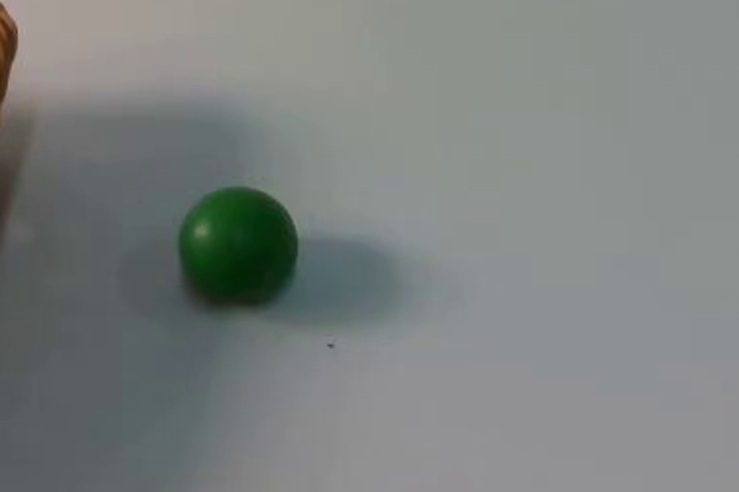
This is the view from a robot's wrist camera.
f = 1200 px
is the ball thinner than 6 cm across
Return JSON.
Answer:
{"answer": true}
